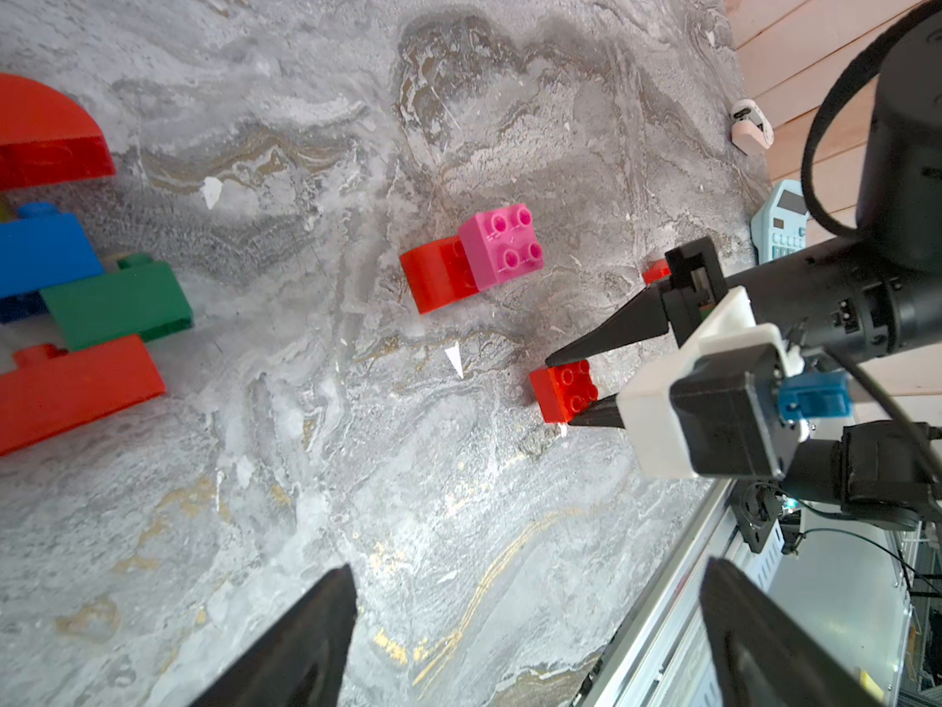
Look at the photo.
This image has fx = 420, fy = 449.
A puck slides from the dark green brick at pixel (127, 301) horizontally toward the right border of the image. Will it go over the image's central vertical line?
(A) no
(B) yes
B
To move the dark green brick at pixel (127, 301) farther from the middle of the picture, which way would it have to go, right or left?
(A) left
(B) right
A
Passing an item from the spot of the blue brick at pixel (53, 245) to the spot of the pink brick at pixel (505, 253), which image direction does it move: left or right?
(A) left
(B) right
B
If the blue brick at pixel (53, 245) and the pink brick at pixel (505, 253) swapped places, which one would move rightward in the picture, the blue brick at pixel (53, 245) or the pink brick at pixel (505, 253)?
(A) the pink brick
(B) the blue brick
B
